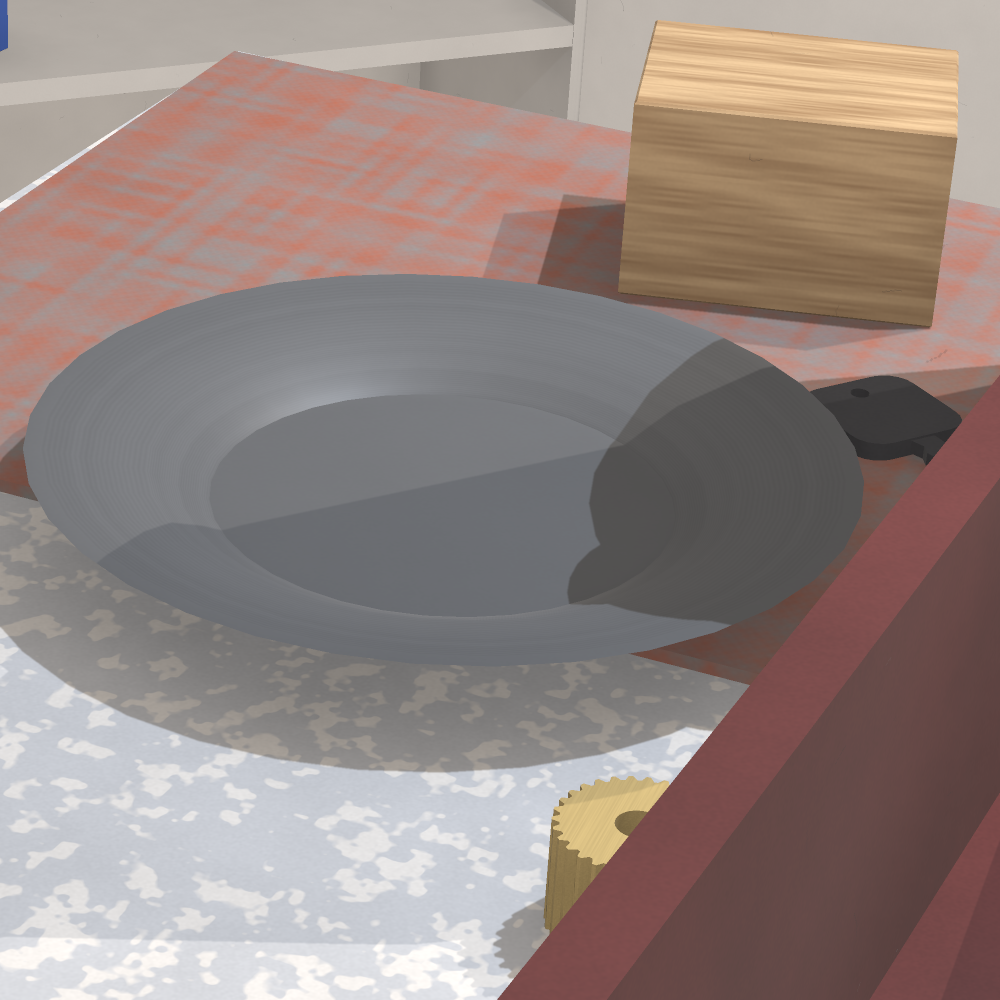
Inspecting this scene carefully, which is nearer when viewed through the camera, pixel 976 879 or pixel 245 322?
pixel 976 879

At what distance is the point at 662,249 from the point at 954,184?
1156 millimetres

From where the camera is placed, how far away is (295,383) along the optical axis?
62.7cm

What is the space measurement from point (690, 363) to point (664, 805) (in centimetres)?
25.9

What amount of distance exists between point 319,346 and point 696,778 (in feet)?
0.860

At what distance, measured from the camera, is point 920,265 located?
2.223ft

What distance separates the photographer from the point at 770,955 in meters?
0.409

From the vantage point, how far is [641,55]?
6.127 feet

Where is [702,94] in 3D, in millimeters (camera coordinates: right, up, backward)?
(42, 85, -675)

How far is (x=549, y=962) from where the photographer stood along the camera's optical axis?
0.353m

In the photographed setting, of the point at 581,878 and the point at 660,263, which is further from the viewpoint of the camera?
the point at 660,263

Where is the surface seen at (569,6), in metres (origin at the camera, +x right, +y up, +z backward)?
(0.040, 0.286, -1.876)

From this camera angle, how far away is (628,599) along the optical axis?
55.5 centimetres

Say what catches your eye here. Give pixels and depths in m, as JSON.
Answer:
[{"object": "plate", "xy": [443, 470], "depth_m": 0.605}, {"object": "key", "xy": [889, 417], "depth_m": 0.637}]

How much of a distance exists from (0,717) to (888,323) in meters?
0.236

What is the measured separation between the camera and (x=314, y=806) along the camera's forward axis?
51.6 cm

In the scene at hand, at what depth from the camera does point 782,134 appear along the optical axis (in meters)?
0.668

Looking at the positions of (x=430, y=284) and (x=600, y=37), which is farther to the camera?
(x=600, y=37)
